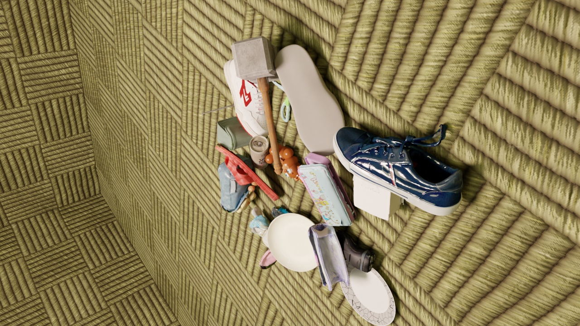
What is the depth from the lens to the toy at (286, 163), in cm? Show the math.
Edge pixels: (265, 156), (301, 180)
Physical size parallel to the image plane ≈ 11.9 cm
Apparent size = √((301 − 265)² + (180 − 156)²) = 43 px
Focal length ≈ 420 px
Distance = focal length × physical size / apparent size = 420 × 11.9 / 43 = 116.2 cm
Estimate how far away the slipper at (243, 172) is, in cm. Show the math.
Edge pixels: (217, 144), (274, 200)
Physical size parallel to the image plane ≈ 23.9 cm
Apparent size = √((274 − 217)² + (200 − 144)²) = 80 px
Distance = focal length × physical size / apparent size = 420 × 23.9 / 80 = 125.5 cm
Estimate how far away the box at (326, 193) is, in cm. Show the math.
Edge pixels: (307, 154), (347, 226)
Physical size parallel to the image plane ≈ 19.5 cm
Apparent size = √((347 − 307)² + (226 − 154)²) = 82 px
Distance = focal length × physical size / apparent size = 420 × 19.5 / 82 = 99.9 cm
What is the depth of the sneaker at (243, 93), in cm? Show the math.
Edge pixels: (233, 59), (256, 136)
Physical size parallel to the image plane ≈ 22.0 cm
Apparent size = √((256 − 233)² + (136 − 59)²) = 80 px
Distance = focal length × physical size / apparent size = 420 × 22.0 / 80 = 115.5 cm
